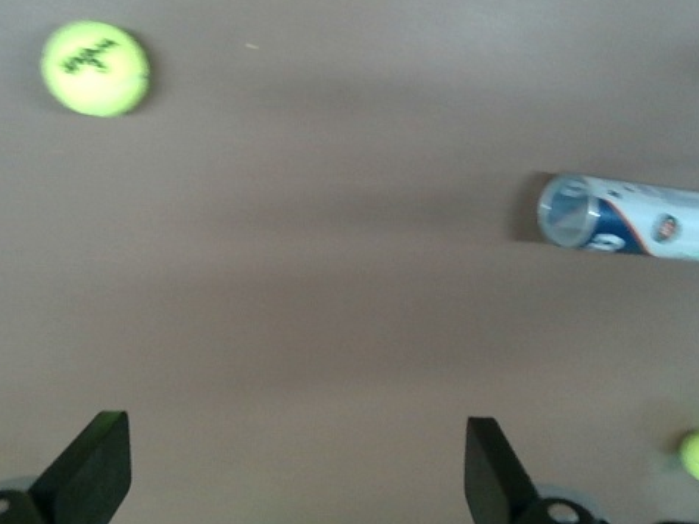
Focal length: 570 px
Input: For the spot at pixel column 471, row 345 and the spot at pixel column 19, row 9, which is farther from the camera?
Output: the spot at pixel column 471, row 345
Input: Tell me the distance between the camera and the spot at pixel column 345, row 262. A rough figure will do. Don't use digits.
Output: fifty-seven centimetres
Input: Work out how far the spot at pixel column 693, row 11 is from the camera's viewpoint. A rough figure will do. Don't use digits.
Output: fifty-seven centimetres
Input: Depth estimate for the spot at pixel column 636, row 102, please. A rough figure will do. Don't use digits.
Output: fifty-nine centimetres
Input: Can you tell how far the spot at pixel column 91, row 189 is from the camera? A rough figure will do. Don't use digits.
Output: forty-eight centimetres
